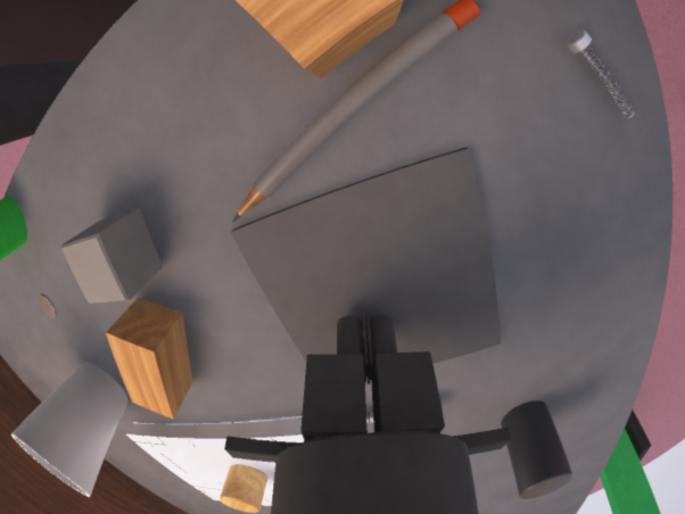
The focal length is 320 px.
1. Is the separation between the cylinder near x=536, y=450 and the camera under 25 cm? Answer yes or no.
Yes
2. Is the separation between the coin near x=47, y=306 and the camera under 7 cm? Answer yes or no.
No
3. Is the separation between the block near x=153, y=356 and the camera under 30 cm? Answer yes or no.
Yes
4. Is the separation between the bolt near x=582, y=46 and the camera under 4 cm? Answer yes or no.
No
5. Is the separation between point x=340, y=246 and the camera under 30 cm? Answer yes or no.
Yes
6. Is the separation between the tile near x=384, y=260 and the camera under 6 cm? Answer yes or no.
No
